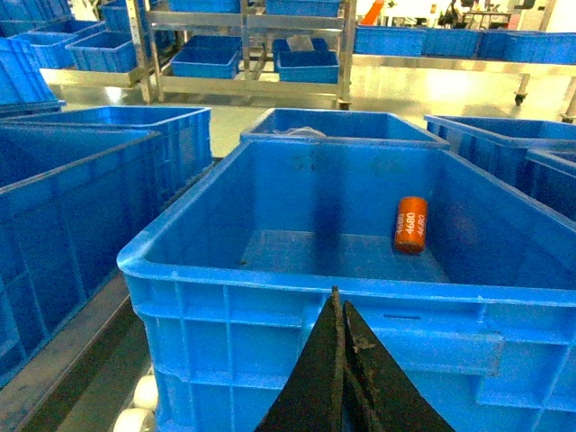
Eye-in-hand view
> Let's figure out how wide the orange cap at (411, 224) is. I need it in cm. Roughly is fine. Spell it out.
Four centimetres.
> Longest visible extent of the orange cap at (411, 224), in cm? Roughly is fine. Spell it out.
Nine centimetres.
